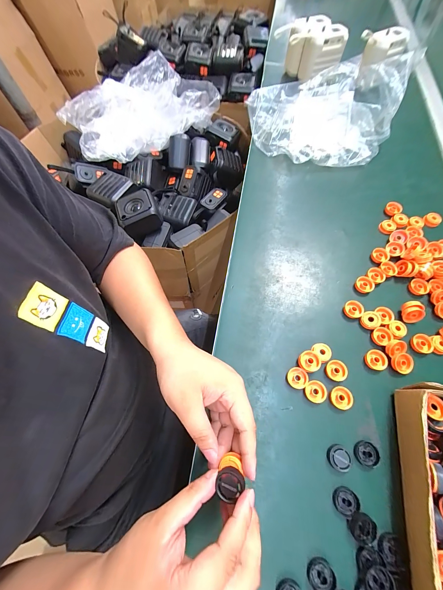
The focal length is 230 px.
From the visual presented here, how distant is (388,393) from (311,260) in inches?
8.25

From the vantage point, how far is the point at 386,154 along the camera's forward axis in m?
0.467

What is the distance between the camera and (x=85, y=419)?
285 mm

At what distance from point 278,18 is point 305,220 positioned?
0.870 metres

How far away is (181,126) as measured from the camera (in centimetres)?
60.2

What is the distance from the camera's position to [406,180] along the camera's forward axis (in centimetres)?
44.8

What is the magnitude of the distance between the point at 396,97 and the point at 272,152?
0.229m

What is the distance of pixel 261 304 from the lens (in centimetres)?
35.2

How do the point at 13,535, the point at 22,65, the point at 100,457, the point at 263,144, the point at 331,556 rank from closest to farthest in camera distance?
the point at 13,535, the point at 331,556, the point at 100,457, the point at 263,144, the point at 22,65

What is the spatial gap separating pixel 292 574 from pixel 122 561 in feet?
0.555

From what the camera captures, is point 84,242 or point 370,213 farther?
point 370,213

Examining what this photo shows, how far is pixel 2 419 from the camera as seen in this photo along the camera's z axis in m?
0.200

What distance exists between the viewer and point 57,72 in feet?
5.427

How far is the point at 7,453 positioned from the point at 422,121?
751mm

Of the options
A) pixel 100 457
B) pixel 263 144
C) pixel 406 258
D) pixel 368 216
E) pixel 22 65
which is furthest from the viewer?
pixel 22 65

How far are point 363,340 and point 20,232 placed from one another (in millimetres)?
406

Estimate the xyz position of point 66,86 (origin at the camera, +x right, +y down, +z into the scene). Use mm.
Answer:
(-1126, -1516, 1701)

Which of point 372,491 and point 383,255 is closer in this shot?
point 372,491

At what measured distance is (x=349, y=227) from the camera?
0.412 m

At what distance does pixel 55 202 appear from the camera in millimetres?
236

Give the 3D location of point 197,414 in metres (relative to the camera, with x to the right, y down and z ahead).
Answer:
(-0.023, 0.110, 0.216)

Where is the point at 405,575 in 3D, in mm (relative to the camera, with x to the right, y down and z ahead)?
(173, 264, 220)

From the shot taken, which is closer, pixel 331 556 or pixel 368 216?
pixel 331 556
